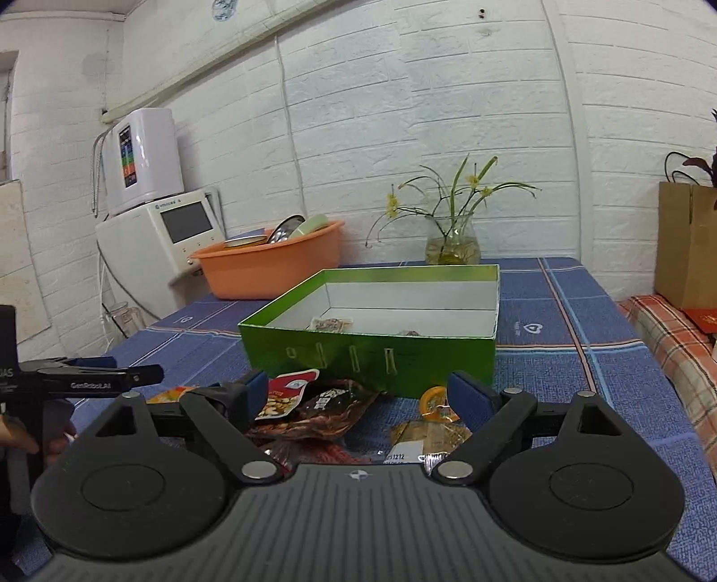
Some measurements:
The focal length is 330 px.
Q: Which has the lower depth value, the point at column 590, row 279 or the point at column 376, row 143?
A: the point at column 590, row 279
Q: Compare the point at column 402, row 25 with the point at column 309, row 342: which one is closer to the camera?
A: the point at column 309, row 342
Q: closest to cam between the point at column 506, row 302 and the point at column 413, row 191?
A: the point at column 506, row 302
